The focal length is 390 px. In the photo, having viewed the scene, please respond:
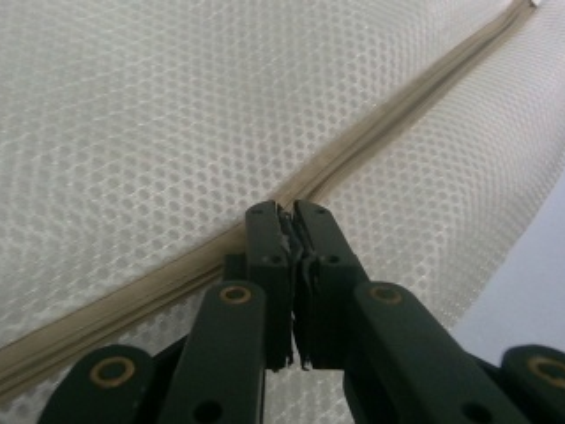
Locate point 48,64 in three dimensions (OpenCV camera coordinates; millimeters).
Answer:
(-64, -40, 100)

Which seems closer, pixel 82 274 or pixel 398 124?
pixel 82 274

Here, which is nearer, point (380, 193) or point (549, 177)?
point (380, 193)

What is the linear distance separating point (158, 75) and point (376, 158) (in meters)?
0.078

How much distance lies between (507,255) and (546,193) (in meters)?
0.038

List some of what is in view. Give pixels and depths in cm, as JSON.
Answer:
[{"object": "zip", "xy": [320, 172], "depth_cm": 11.8}]

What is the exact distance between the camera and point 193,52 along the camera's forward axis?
0.122m

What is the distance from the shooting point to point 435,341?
0.058 m

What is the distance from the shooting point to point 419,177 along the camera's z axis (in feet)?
0.461

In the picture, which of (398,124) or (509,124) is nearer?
(398,124)

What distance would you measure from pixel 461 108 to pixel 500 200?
0.041 metres

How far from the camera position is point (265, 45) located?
13.3 centimetres

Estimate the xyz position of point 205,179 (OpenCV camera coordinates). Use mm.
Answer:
(-22, -9, 109)

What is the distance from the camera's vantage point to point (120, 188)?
9.8cm

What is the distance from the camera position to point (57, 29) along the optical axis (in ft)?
0.339

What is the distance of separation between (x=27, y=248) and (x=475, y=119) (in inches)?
6.68

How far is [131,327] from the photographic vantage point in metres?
0.080

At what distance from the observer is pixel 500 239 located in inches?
6.07
